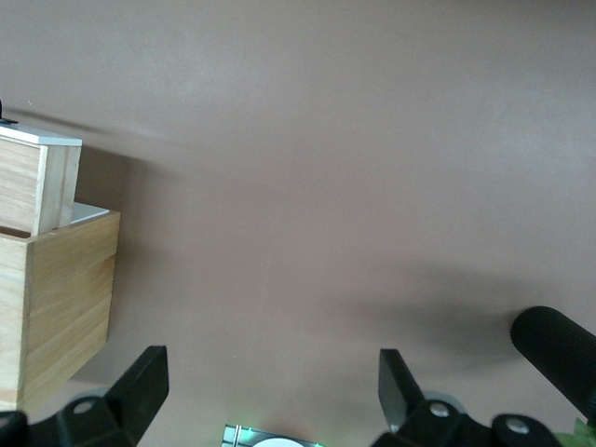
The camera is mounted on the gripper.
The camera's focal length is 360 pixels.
Query: The box near column 51, row 298 is how far from the camera?
Result: 47 cm.
Query: The spot at pixel column 186, row 189 is how far from the camera?
Result: 59 cm.
Query: The spot at pixel column 198, row 325 is how far from the camera?
Result: 64 cm.
Query: The spot at pixel column 245, row 169 is how far from the camera?
Result: 58 cm.
Query: The spot at pixel column 43, row 315 is how far from the camera?
Result: 46 cm.
Query: The spot at pixel column 437, row 89 is how far from the camera?
Result: 54 cm.
Query: Distance of the spot at pixel column 268, row 209 from the lens?
Result: 59 cm.
